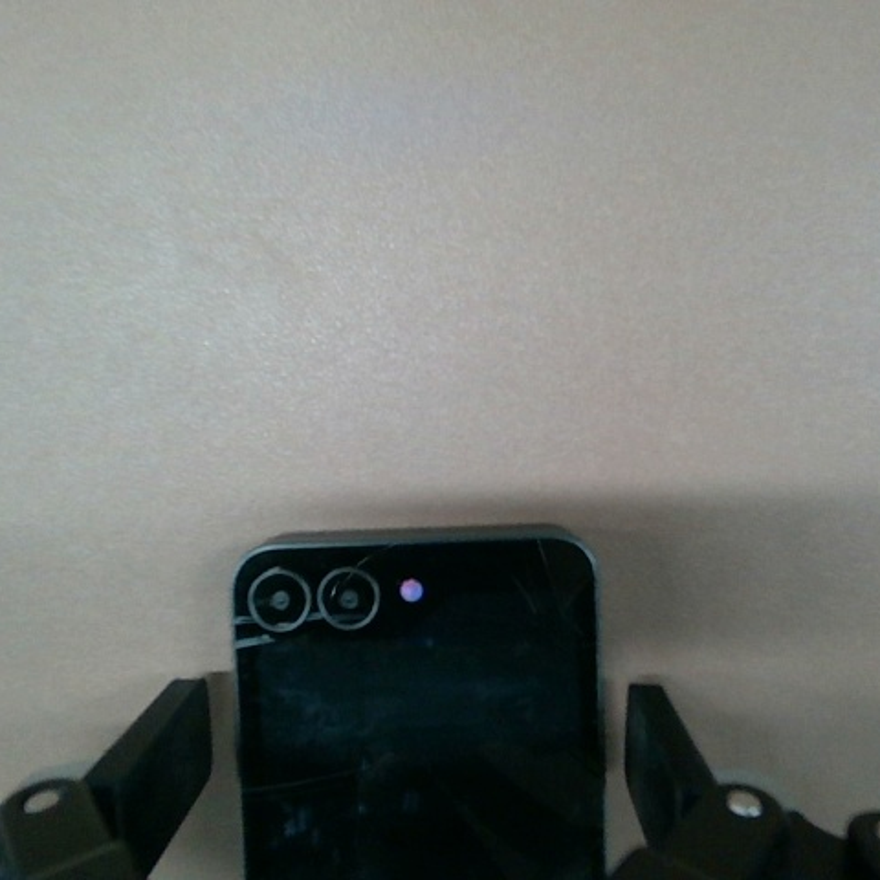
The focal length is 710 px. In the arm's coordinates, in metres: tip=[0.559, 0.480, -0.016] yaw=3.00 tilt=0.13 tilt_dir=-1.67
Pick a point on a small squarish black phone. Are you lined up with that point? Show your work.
Small squarish black phone: pixel (417, 668)
Where the gripper would land: (425, 701)
Error right in the image ≈ 0.001 m
Error up in the image ≈ 0.016 m
Image right, in the arm's axes = (cos(yaw), sin(yaw)) = (cos(3.00), sin(3.00)) = (-0.990, 0.141)
Image up, in the arm's axes = (-sin(yaw), cos(yaw)) = (-0.141, -0.990)
Move = error right · image right + error up · image up = 0.001 · (-0.990, 0.141) + 0.016 · (-0.141, -0.990) = (-0.003, -0.016) m
Target = tip + move = (0.559, 0.480) + (-0.003, -0.016) = (0.556, 0.464) m
Distance to move = √((-0.003)² + (-0.016)²) = 0.016 m
Lined up (within 0.02 m)? 0.016 < 0.02, so yes
